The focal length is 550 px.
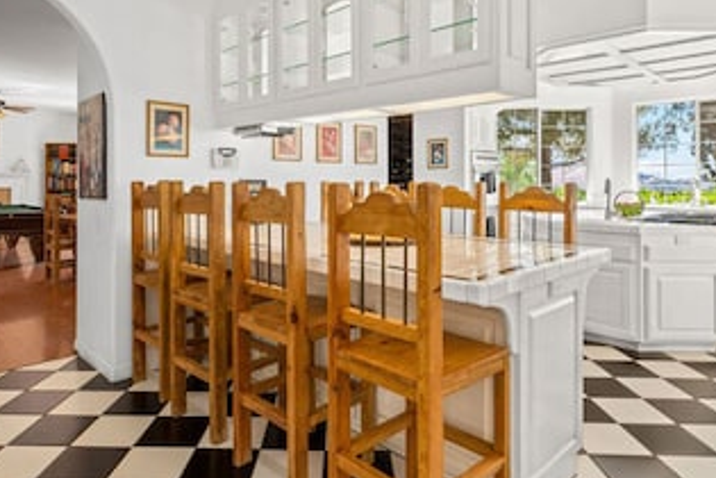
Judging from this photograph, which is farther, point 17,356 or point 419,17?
point 17,356

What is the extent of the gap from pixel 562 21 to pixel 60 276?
5445 millimetres

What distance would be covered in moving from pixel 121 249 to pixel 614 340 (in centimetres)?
321

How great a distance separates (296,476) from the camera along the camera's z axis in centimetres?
199

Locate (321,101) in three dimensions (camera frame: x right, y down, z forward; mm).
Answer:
(-202, -745, 2819)

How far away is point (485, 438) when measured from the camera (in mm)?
2049

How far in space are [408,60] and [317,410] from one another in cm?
151

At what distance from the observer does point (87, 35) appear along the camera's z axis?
9.31 feet

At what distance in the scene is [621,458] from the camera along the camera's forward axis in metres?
2.41

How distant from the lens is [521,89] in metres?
2.15

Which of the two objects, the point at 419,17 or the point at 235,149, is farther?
the point at 235,149

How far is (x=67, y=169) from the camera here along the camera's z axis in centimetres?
1008

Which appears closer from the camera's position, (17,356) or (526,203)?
(526,203)

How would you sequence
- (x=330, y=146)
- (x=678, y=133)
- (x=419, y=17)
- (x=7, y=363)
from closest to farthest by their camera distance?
(x=419, y=17)
(x=7, y=363)
(x=330, y=146)
(x=678, y=133)

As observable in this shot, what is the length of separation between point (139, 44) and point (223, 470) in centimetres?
231

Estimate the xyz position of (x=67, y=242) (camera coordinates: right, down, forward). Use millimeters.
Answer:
(-3630, -5, 6670)

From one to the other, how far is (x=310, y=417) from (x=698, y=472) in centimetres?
152

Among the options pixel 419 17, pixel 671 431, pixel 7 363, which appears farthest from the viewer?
pixel 7 363

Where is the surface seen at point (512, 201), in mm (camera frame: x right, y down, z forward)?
(755, -211, 2759)

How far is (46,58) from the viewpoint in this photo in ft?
18.6

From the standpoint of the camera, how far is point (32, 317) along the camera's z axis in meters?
4.37

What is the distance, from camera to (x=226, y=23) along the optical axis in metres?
3.35

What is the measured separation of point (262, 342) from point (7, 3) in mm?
3430
